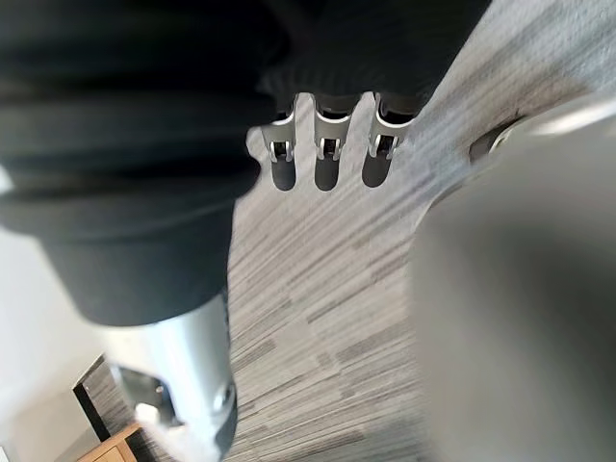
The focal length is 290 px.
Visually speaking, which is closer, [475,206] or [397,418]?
[475,206]

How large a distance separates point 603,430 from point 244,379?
971mm

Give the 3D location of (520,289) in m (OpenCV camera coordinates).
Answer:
(0.141, 0.030, 0.186)

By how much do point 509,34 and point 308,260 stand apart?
584 millimetres

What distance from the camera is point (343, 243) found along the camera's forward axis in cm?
69.9

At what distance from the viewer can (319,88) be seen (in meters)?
0.07

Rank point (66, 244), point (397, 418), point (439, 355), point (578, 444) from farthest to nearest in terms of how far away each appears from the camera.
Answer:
point (397, 418), point (439, 355), point (578, 444), point (66, 244)

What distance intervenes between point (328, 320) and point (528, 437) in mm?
616

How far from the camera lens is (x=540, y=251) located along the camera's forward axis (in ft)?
0.61

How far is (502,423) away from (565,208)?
0.463 ft

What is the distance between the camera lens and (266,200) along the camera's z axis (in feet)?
2.58

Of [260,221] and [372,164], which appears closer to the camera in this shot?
[372,164]

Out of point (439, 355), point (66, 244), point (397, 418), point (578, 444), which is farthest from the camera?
point (397, 418)

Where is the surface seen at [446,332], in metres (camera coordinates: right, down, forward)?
(0.110, 0.068, 0.219)

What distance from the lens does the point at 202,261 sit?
0.07 m

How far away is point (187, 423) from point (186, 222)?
6.6 cm

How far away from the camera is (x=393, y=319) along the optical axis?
2.220 feet

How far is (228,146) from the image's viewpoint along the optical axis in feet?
0.19

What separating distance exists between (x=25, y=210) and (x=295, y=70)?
0.195 ft

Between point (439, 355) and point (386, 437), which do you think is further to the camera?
point (386, 437)

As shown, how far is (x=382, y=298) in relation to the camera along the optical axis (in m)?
0.68

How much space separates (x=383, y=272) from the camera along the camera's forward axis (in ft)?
2.18

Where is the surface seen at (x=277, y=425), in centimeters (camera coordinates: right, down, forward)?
(-7.3, 59.1, 93.5)
